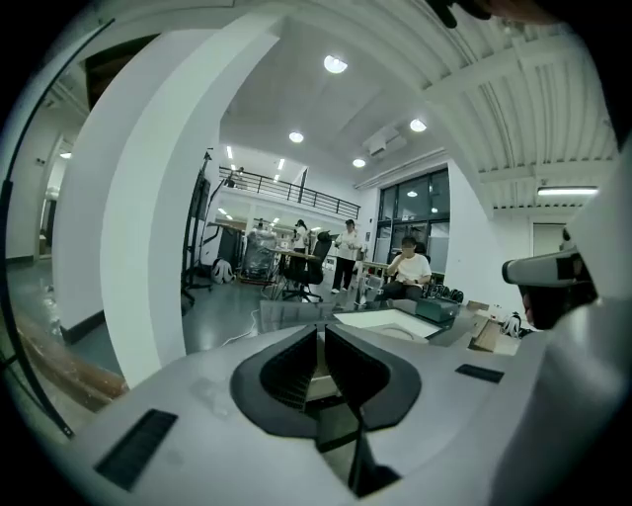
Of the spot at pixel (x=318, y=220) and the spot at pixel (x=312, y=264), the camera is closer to the spot at pixel (x=312, y=264).
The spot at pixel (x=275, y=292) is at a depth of 253 centimeters.
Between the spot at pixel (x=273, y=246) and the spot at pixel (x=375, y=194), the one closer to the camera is the spot at pixel (x=273, y=246).
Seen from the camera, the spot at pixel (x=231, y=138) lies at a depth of 502 centimeters.
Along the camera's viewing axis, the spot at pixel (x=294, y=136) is 470 centimeters out.
